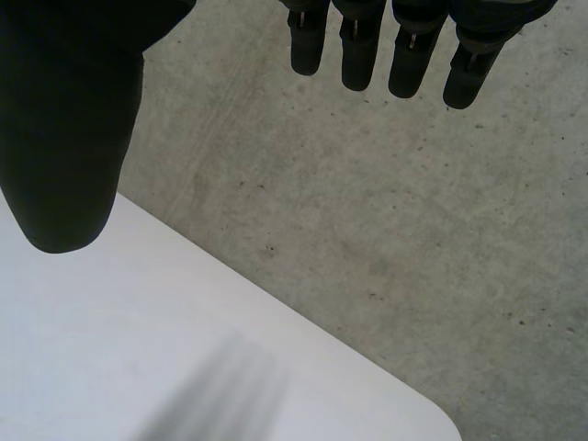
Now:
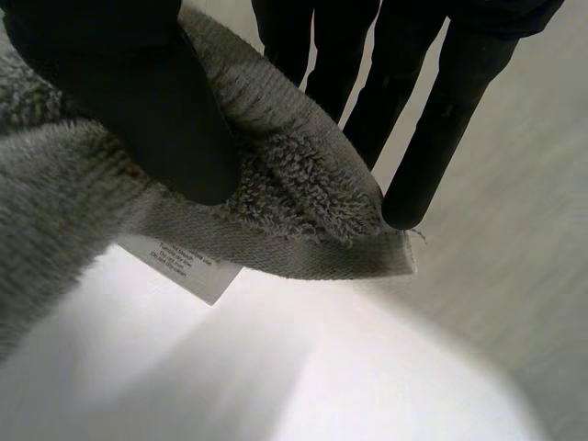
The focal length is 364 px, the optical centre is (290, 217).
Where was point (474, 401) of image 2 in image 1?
[423, 428]
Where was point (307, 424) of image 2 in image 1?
out of view
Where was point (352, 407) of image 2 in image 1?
out of view
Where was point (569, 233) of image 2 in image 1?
[504, 273]
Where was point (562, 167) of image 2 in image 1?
[495, 215]
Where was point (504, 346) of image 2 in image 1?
[454, 375]
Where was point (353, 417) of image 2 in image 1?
out of view
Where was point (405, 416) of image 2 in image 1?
out of view
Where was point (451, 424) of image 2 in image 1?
out of view
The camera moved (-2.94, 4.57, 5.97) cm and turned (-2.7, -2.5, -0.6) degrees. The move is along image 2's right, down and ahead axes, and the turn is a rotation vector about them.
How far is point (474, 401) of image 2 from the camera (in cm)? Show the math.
In image 1: (423, 428)
Lens distortion: small
With the camera's turn undone = (423, 428) rotated by (2.7, 2.5, 0.6) degrees = (435, 410)
Disparity in x = 435 − 474 = -39 px
Pixels from centre = 435 − 290 = 145 px
Depth = (focal length × move right − pixels from centre × move ahead) ÷ disparity = (364 × (-2.94) − 145 × 5.97) ÷ (-39) = (-1070.16 − 865.65) ÷ (-39) = -1935.81 ÷ (-39) = 49.6 cm
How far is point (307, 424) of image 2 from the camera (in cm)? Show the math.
In image 1: out of view, so can't triangulate
Depth by eye ≈ 29.7 cm
